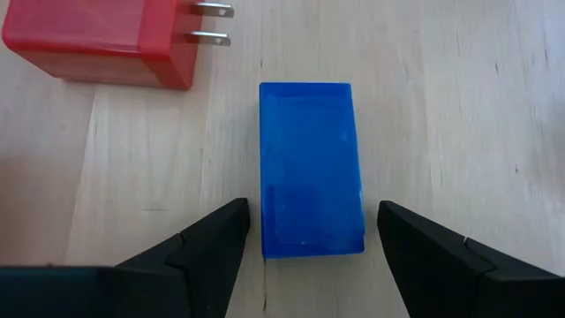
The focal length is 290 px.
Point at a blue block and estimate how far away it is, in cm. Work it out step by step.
Pixel: (311, 168)
Endpoints: (309, 83), (313, 255)
Size in pixels = sqrt((313 - 309)**2 + (255 - 83)**2) = 172 px
Real size ~ 5.9 cm
Depth = focal length * real size / size in pixels = 290 * 5.9 / 172 = 9.9 cm
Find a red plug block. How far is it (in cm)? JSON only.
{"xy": [97, 40], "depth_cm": 9.4}
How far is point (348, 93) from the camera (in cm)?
10.3
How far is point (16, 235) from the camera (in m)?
0.105
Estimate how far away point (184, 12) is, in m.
0.107
